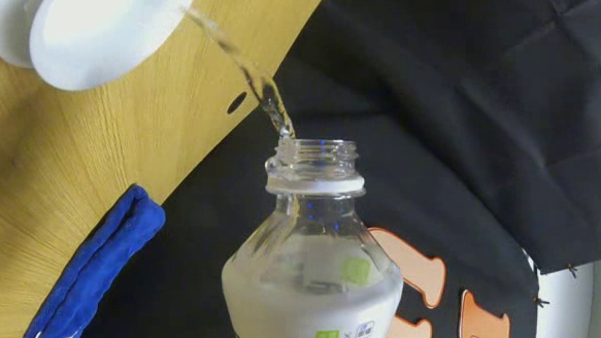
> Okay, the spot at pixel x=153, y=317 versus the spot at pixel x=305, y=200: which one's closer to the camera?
the spot at pixel x=305, y=200
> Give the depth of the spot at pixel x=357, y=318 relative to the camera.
7.4 centimeters
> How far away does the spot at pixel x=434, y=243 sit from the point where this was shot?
89.4 centimeters
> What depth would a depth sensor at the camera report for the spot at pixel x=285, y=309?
7.3 centimeters
